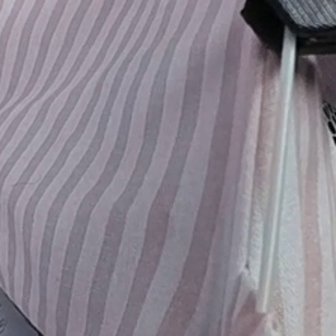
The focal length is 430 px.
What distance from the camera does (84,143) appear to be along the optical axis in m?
0.176

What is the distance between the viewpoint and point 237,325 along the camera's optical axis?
8.6 cm

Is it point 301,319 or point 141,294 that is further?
point 141,294

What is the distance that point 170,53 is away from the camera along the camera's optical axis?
15.3 centimetres

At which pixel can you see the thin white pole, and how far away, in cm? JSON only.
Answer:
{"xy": [279, 165], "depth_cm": 9.5}

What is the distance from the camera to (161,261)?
0.131m

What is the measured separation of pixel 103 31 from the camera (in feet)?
0.634

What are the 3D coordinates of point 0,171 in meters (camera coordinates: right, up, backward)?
(-0.086, -0.002, -0.211)

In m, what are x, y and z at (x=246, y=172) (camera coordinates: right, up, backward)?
(0.018, -0.001, -0.096)

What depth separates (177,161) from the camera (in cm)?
13.5

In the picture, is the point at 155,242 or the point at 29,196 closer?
the point at 155,242

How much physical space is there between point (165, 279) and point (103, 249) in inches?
1.25

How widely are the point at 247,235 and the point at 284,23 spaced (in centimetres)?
4.8

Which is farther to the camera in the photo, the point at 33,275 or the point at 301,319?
the point at 33,275

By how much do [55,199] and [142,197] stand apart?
51 millimetres

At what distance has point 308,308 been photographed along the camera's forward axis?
118 millimetres

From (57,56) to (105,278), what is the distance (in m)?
0.118

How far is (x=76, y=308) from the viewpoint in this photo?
0.522 ft
